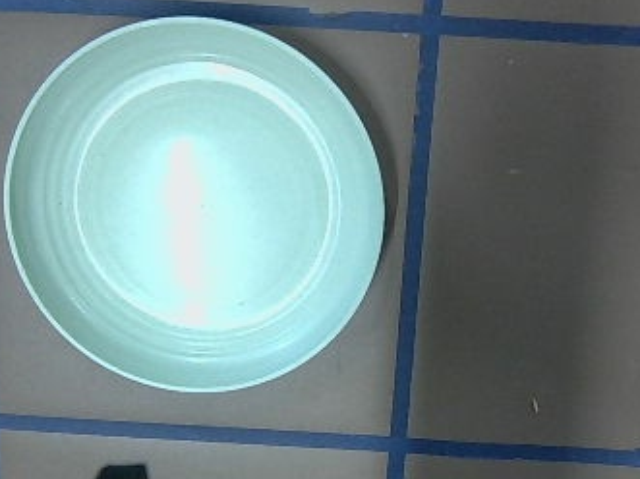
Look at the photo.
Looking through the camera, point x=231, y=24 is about 46.9cm away.
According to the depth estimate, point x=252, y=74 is 47.8cm from the camera.
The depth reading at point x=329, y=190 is 48.6cm.
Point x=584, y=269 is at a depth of 49.1cm.
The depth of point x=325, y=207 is 48.8cm.
